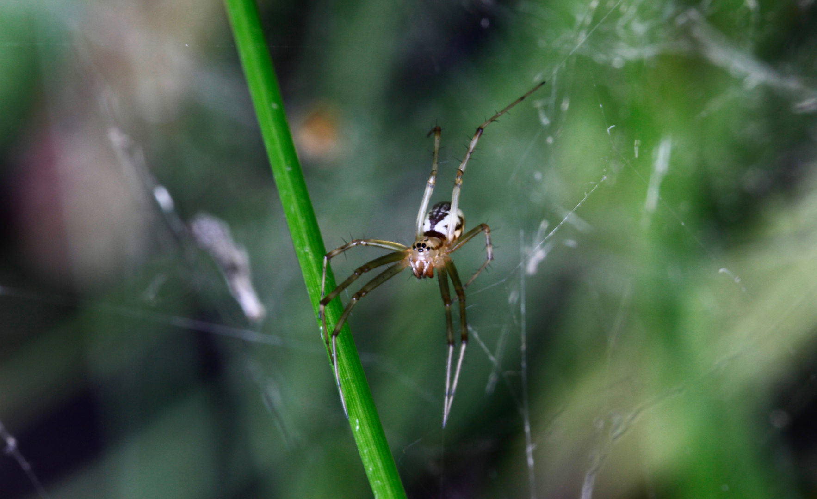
the spider distance to camera ... 3.1 cm
range to the spot at pixel (42, 201) ... 3.6 cm
depth reading for the spot at pixel (230, 386) ... 3.6 cm
estimated depth of the spot at pixel (543, 274) ... 3.4 cm
the spot at pixel (683, 186) depth from viewpoint ... 3.2 cm
true distance the spider located at (423, 263) to the spot at pixel (543, 274) ... 0.9 cm
